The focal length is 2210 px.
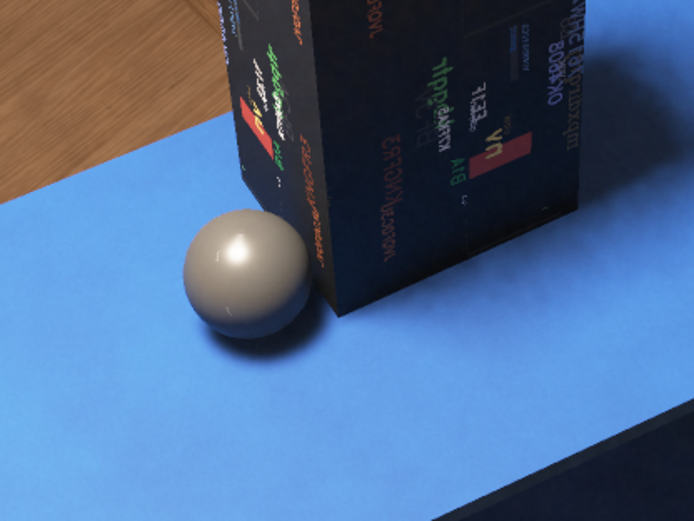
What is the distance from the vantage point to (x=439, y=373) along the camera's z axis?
67.2cm

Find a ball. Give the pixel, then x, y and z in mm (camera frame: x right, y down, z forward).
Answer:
(247, 273), at (-30, 4, 656)

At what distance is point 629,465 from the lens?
82.7cm

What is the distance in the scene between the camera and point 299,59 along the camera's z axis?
2.010 ft

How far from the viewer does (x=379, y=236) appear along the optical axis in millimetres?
669

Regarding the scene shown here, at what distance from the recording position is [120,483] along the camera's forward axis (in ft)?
2.141

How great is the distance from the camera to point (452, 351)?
2.222ft

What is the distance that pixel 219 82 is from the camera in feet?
6.702

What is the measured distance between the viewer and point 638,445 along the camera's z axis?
83.2 cm
